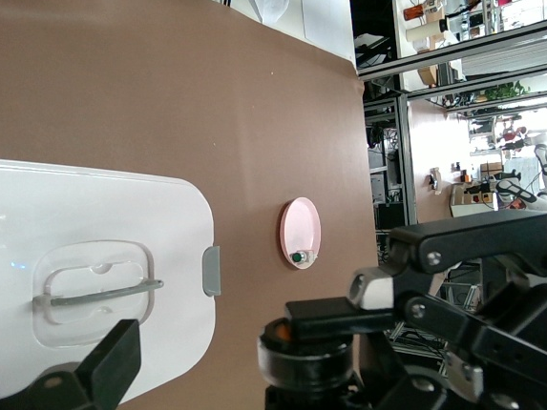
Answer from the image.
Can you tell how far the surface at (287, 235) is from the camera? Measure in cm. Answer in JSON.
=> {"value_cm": 90.3}
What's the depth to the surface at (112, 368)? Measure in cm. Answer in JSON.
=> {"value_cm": 12.5}
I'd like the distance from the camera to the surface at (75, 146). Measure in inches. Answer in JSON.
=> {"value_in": 19.5}
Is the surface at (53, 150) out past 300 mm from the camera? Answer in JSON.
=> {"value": true}
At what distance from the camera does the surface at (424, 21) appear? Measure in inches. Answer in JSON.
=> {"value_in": 78.2}
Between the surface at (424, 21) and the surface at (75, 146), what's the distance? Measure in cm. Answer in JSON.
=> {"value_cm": 206.1}
